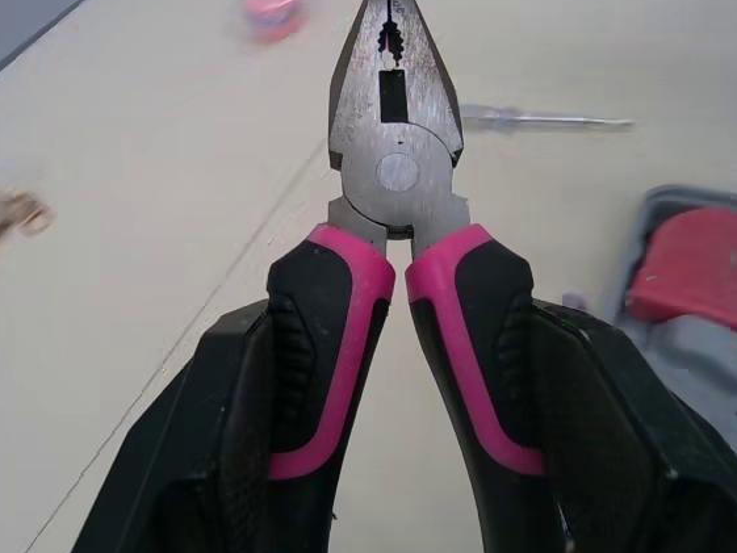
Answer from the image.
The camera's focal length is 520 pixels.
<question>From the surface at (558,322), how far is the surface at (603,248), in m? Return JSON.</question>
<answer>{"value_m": 0.184}</answer>
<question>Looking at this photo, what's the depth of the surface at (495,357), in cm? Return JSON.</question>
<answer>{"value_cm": 8.0}</answer>
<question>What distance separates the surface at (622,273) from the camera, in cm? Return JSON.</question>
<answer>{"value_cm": 22.6}</answer>
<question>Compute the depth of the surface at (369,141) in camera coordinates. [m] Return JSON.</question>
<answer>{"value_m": 0.096}</answer>
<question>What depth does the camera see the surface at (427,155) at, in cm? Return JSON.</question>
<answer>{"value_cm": 9.5}</answer>
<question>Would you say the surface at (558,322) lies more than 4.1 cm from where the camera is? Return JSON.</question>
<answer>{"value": true}</answer>
